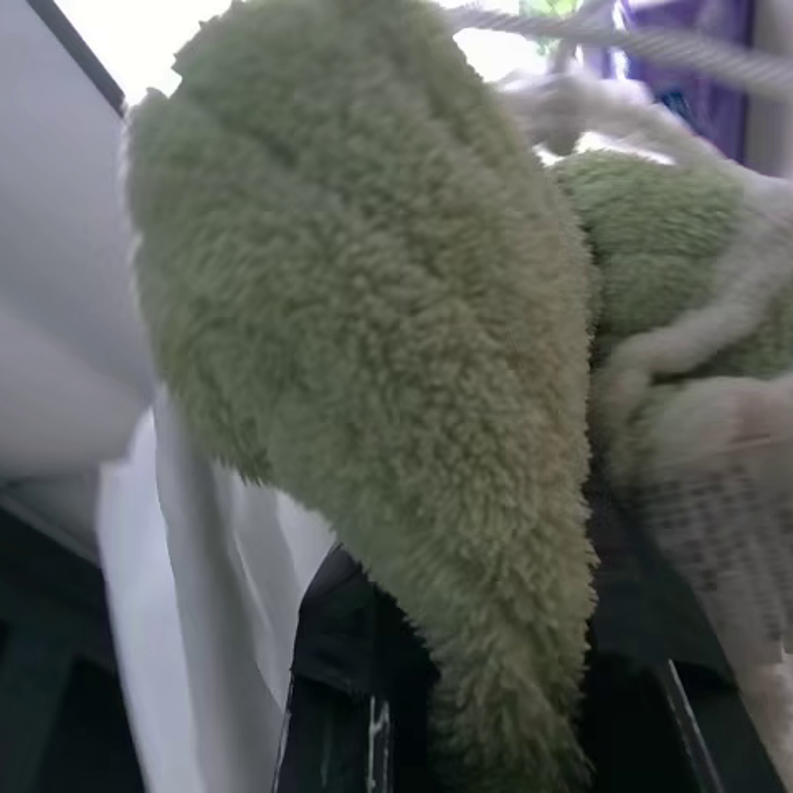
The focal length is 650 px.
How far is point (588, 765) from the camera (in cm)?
5.9
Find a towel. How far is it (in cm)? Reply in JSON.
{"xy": [364, 263], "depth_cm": 5.7}
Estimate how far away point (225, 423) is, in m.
0.061
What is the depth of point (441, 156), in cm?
6.0
